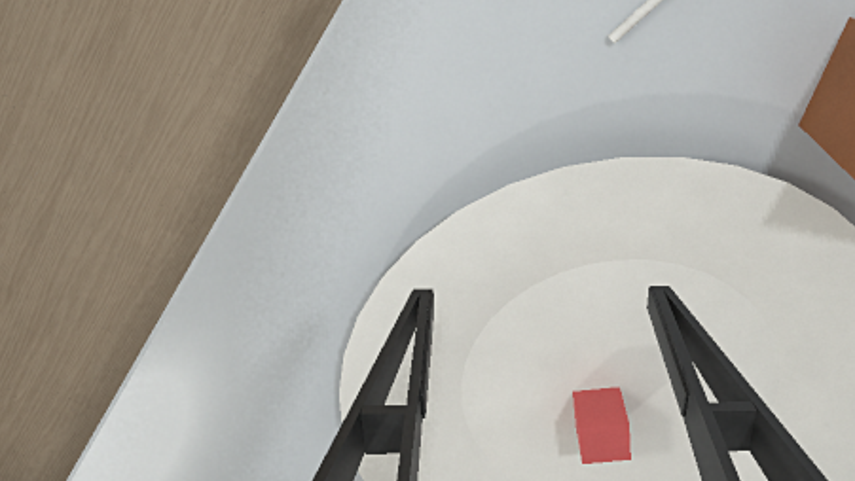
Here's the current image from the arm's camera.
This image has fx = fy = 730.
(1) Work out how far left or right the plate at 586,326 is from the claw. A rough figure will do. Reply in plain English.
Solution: Estimate: 4 cm to the right.
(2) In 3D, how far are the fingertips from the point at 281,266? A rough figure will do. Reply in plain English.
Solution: The fingertips are 19 cm from the point at 281,266.
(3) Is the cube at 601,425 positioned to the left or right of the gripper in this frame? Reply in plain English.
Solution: right
